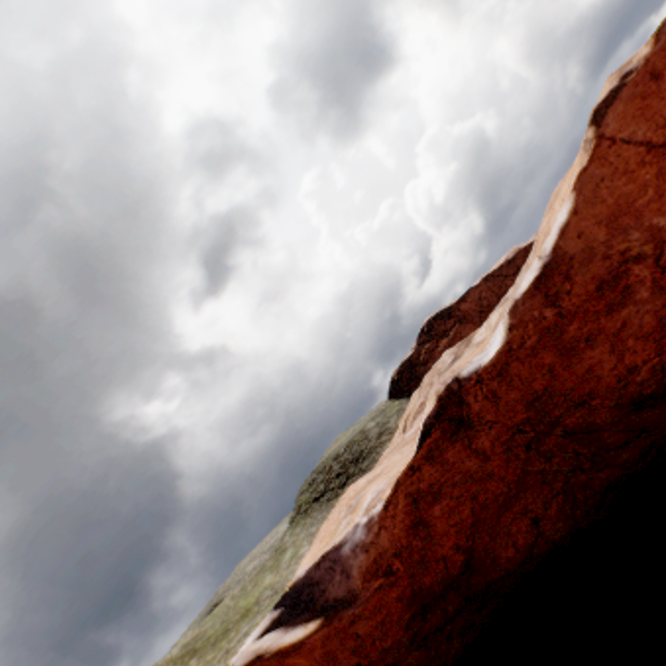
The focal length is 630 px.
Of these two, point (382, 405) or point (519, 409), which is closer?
point (519, 409)

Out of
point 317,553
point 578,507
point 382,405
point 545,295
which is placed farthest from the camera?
point 382,405

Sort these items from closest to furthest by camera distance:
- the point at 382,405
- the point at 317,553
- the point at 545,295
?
the point at 545,295, the point at 317,553, the point at 382,405

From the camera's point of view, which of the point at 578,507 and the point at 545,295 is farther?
the point at 578,507

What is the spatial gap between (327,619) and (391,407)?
157ft

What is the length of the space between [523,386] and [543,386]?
539 mm

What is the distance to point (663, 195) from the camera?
15.4 m

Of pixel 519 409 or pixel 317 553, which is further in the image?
pixel 317 553

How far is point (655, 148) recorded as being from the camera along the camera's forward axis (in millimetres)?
15745

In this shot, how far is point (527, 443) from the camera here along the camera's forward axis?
17.3 m

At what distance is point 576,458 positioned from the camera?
57.9 feet

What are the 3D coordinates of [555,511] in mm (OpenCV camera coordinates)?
(6820, 5460, 18080)

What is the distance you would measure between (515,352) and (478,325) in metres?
47.4

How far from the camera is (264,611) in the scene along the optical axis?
47.6m

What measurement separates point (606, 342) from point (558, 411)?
2401mm

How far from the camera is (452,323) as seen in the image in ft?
211

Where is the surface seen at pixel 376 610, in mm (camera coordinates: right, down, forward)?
(1362, 8085, 18054)

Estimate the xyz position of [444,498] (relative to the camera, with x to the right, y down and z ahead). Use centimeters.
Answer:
(329, 474, 1754)

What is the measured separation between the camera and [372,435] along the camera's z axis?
202ft

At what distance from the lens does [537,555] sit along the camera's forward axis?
60.0ft

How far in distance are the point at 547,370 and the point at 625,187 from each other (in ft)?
17.1

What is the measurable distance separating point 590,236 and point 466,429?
6170mm

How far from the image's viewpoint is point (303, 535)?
192 ft
